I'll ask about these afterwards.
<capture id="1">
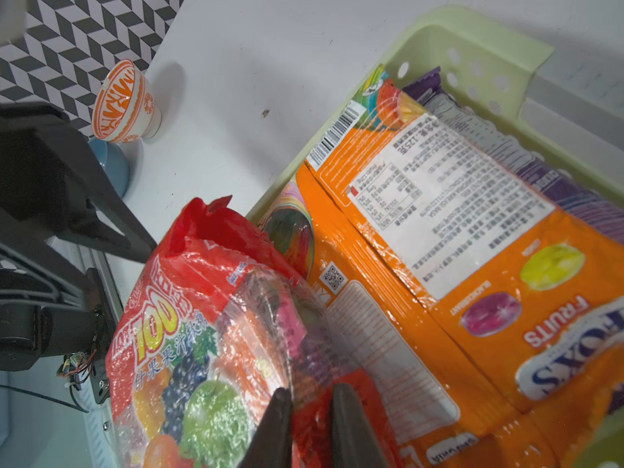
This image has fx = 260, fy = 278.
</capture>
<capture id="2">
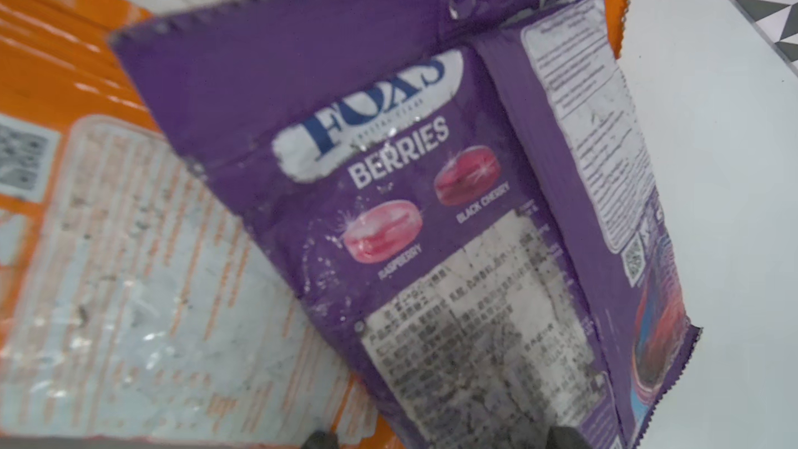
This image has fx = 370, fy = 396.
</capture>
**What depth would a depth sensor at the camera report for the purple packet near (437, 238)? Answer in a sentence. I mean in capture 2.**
The depth of the purple packet near (437, 238) is 8.0 centimeters.

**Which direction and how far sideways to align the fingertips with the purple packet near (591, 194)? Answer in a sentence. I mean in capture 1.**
Compared with the fingertips, the purple packet near (591, 194) sits off to the side by 11.9 centimeters to the right.

